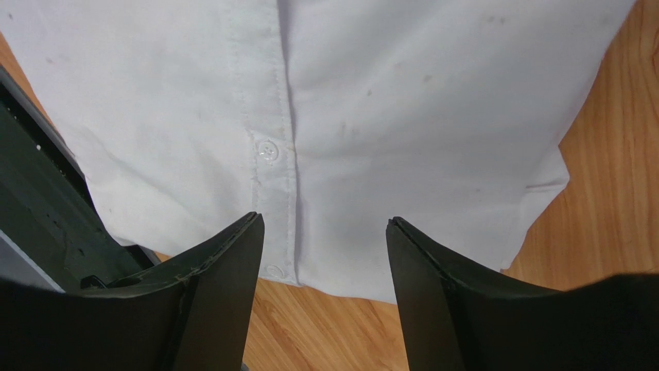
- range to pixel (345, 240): 8.0 in
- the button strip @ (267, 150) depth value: 6.8 in
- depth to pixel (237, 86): 6.2 in
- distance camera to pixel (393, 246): 5.2 in
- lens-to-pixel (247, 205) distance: 7.7 in
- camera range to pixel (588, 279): 8.3 in
